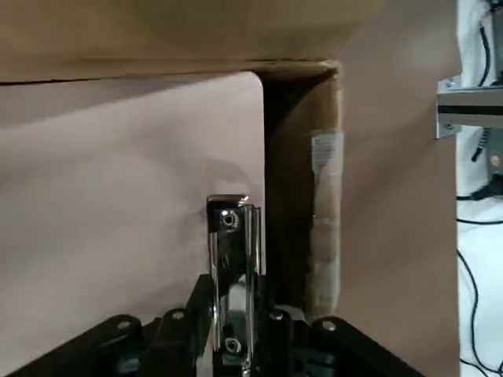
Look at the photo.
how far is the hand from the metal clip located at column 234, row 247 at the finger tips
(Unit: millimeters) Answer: 25
